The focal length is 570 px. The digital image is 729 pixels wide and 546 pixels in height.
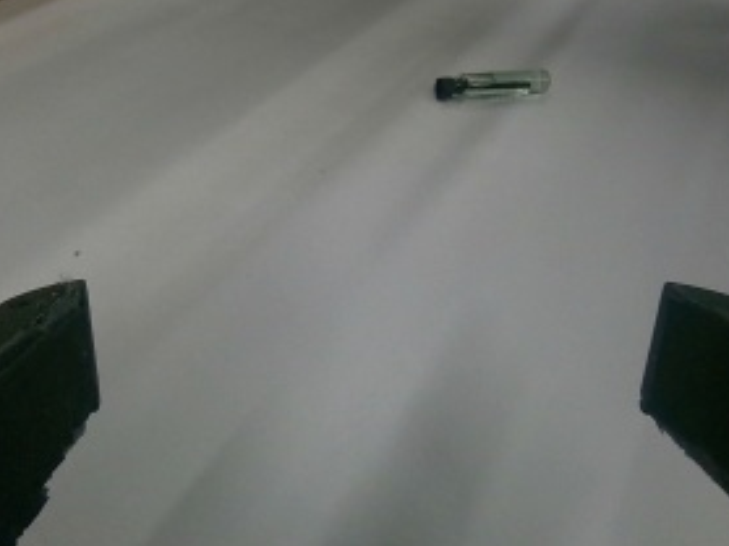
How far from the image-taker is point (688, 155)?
0.25 metres

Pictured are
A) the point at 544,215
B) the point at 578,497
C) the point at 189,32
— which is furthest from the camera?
the point at 189,32

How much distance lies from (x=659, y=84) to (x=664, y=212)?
9.3 cm

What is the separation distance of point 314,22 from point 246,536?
215mm

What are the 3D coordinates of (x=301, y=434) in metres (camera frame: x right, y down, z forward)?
(-0.016, 0.040, 0.138)

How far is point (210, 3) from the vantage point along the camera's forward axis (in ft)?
0.81

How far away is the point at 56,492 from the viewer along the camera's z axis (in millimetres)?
118

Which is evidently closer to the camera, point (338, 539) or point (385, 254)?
point (338, 539)

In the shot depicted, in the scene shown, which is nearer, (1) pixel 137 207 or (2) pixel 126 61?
(1) pixel 137 207

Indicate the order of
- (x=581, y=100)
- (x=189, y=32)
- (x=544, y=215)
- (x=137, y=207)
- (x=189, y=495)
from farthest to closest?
1. (x=581, y=100)
2. (x=189, y=32)
3. (x=544, y=215)
4. (x=137, y=207)
5. (x=189, y=495)

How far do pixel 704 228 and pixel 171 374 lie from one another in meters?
0.20

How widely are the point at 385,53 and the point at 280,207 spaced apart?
4.21 inches

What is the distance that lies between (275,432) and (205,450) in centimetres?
1.7

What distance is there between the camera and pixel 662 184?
230 millimetres

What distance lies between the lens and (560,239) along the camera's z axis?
0.654ft

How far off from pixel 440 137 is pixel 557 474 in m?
0.13

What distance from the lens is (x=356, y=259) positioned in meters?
0.17

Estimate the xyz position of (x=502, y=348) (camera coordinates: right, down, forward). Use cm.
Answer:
(3.9, 2.2, 16.7)

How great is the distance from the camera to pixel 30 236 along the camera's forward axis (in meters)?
0.15

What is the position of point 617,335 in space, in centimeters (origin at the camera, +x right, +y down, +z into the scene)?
(7.6, 1.9, 17.9)

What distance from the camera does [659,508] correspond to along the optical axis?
148 millimetres

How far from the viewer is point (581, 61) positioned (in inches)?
10.90

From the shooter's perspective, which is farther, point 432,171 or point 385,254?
point 432,171
